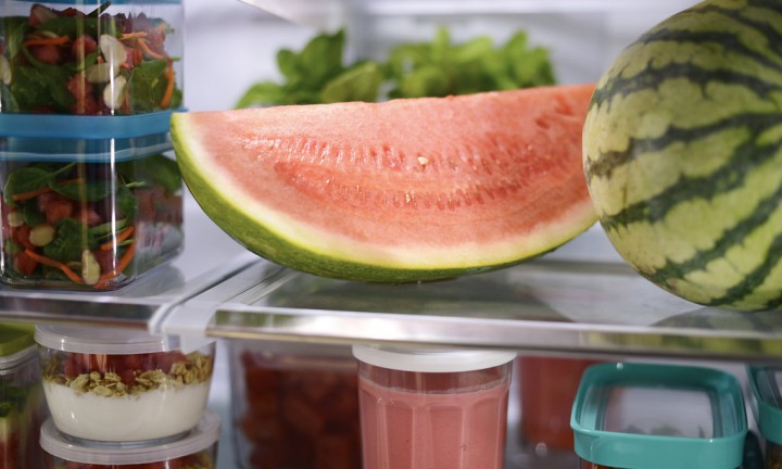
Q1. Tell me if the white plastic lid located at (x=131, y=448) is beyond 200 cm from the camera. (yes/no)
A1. No.

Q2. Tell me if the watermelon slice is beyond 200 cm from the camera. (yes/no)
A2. No.

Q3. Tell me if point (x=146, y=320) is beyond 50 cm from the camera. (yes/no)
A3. Yes.

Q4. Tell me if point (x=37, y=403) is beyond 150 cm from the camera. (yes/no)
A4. No.

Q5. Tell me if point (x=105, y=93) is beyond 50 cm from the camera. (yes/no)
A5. Yes.

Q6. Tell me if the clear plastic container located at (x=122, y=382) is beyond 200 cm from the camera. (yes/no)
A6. No.

